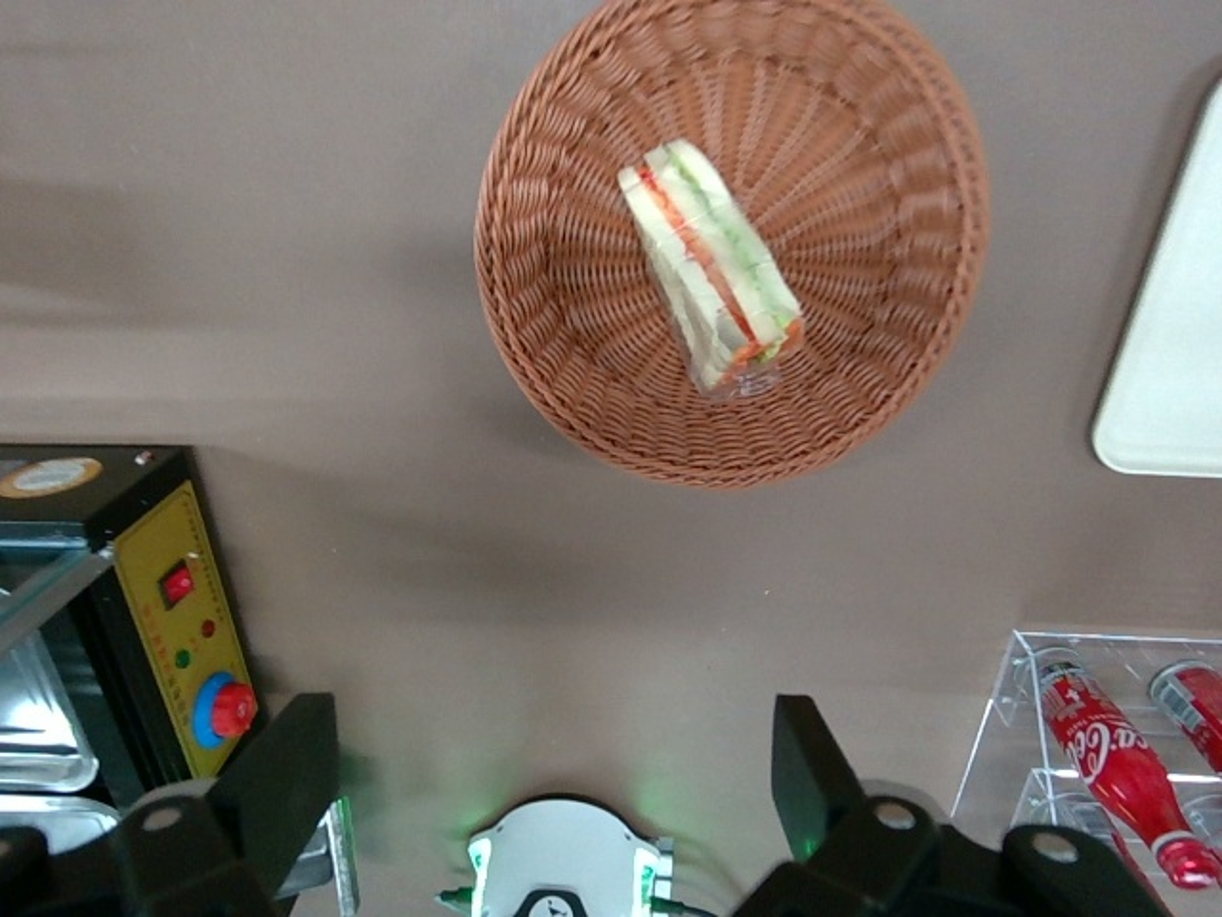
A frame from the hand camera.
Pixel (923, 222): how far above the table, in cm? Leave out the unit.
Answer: 2.4
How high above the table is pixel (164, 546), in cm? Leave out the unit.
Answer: 6.5
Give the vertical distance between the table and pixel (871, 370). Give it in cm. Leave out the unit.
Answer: 3.1
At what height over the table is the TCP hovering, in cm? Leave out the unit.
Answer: 36.8
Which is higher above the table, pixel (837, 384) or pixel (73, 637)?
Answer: pixel (73, 637)
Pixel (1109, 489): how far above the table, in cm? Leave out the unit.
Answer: 0.0
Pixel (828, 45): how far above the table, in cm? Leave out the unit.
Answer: 2.8
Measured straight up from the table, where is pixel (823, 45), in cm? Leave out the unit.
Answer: 2.7
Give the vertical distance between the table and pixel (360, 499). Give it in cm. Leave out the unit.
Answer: 0.0
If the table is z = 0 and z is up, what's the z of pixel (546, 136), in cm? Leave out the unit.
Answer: 2.8
